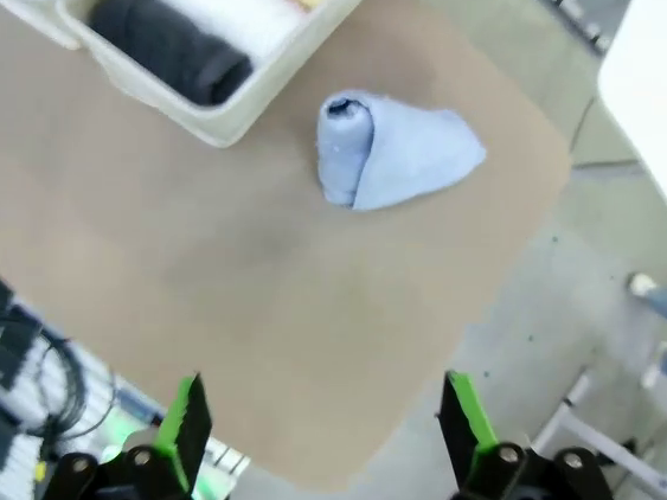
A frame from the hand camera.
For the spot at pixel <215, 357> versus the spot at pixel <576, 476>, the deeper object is the spot at pixel <215, 357>.
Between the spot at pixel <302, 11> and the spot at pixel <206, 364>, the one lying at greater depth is the spot at pixel <206, 364>.
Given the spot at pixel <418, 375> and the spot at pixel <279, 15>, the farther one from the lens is the spot at pixel <418, 375>.
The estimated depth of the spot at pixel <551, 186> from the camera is 44.3 centimetres.
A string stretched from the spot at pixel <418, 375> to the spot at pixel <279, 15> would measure 37.1 centimetres.
